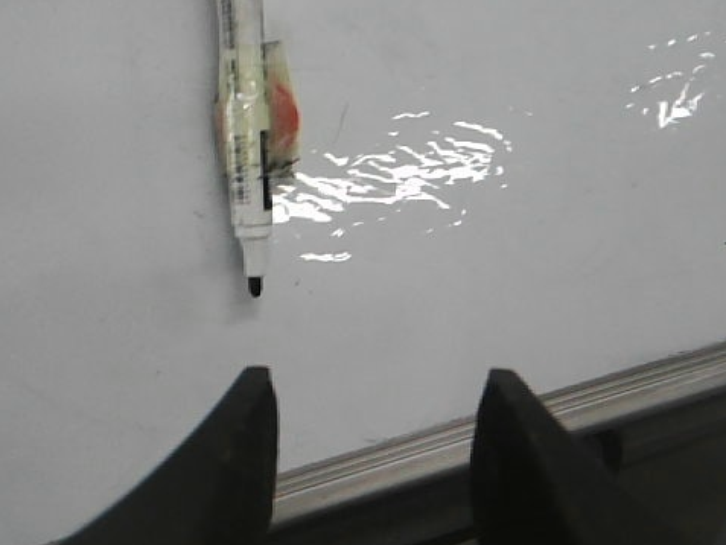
**depth of the uncapped black-tipped marker at <241, 86>
I need it in centimeters.**
Roughly 24.4 centimeters

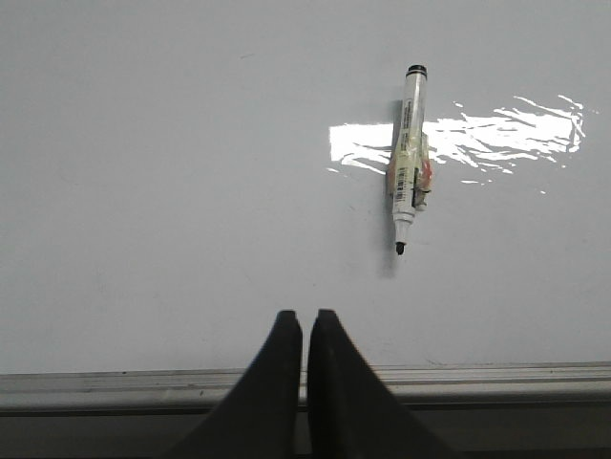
**depth of the marker at <408, 158>
I need it in centimeters.**
Roughly 30.8 centimeters

